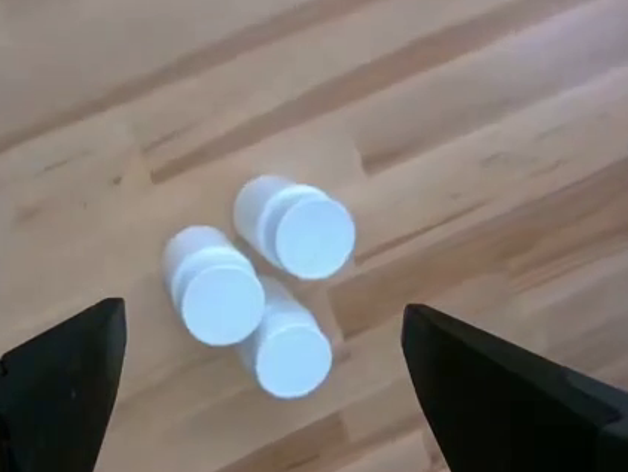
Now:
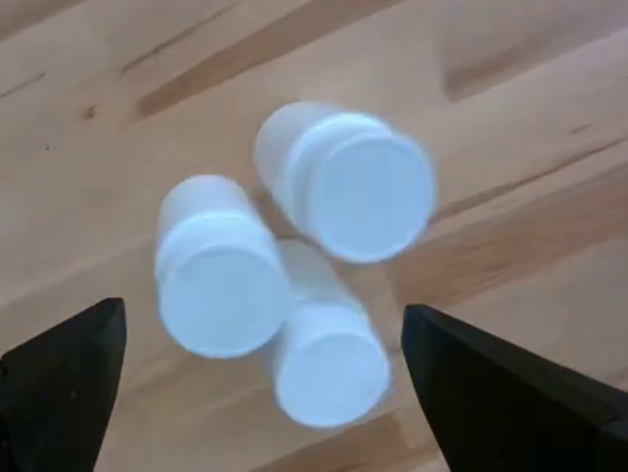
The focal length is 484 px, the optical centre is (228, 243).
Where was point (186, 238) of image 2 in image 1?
[198, 263]
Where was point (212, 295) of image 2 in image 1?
[215, 300]
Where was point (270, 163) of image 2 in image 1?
[247, 216]
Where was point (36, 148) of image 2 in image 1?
[77, 204]
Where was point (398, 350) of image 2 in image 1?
[339, 359]
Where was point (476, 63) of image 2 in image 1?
[383, 151]
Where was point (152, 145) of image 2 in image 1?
[161, 203]
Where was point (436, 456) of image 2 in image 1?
[374, 449]
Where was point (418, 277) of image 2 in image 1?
[352, 302]
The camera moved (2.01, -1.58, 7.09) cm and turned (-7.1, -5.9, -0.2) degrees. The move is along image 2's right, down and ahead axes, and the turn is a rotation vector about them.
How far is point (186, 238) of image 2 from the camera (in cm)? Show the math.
Same point in image 1: (198, 263)
Lens distortion: small
Without the rotation = (198, 263) rotated by (7.1, 5.9, 0.2) degrees = (248, 203)
Parallax in x = 248 - 186 = 62 px
Pixels from centre = 248 - 228 = 20 px
Depth = (focal length * move right - pixels from centre * move ahead) / parallax = (484 * 2.01 - 20 * 7.09) / 62 = (972.84 - 141.8) / 62 = 831.04 / 62 = 13.4 cm
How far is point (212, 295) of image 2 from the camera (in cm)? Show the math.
Same point in image 1: (215, 300)
Lens distortion: small
Without the rotation = (215, 300) rotated by (7.1, 5.9, 0.2) degrees = (265, 240)
Parallax in y = 240 - 295 = -55 px
Pixels from centre = 240 - 243 = -3 px
Depth = (focal length * move down - pixels from centre * move ahead) / parallax = (484 * (-1.58) - (-3) * 7.09) / (-55) = (-764.72 - (-21.27)) / (-55) = -743.45 / (-55) = 13.5 cm
